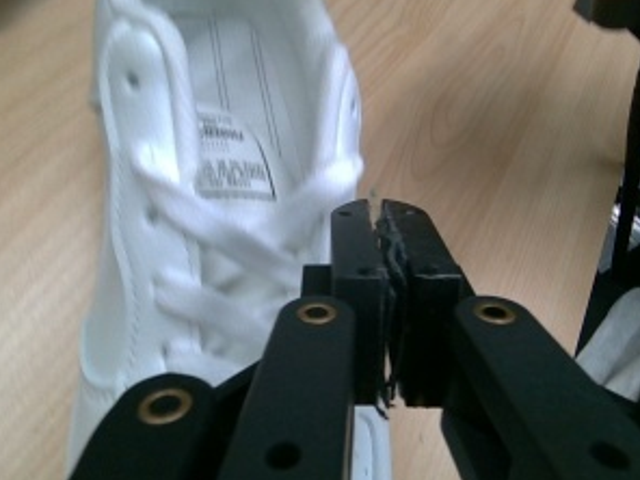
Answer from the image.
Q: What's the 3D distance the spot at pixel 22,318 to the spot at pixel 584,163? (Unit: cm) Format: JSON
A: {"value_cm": 33.7}
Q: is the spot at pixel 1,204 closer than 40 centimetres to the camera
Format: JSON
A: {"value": true}
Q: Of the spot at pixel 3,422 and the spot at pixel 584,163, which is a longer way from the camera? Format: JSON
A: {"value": "spot at pixel 584,163"}
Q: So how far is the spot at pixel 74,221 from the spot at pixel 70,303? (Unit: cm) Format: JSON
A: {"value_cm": 3.3}
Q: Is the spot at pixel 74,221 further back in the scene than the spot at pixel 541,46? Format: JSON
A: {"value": false}
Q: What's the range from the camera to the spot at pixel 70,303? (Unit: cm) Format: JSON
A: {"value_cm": 17.6}
